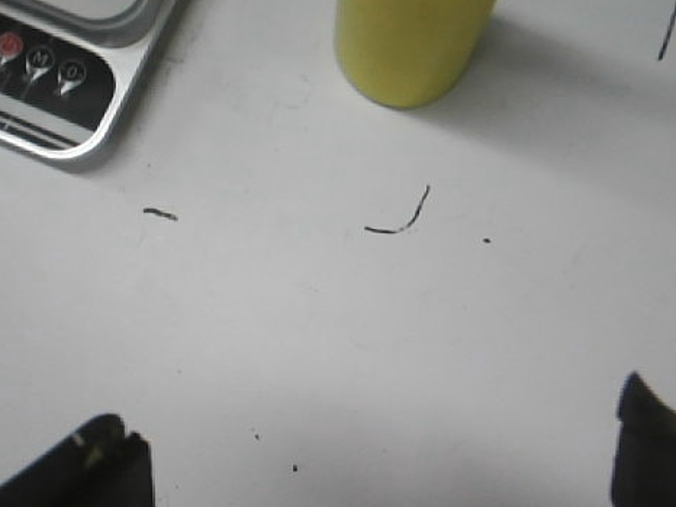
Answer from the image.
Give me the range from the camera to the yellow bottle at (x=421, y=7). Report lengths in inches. 9.7 in
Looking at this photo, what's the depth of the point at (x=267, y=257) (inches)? 12.5 in
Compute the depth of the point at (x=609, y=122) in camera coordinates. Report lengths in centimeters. 33.8 cm
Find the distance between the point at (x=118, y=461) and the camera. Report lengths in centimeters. 10.4 cm
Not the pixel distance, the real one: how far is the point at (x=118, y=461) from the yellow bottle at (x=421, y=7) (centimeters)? 19.2 cm
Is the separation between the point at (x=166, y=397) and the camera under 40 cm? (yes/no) yes
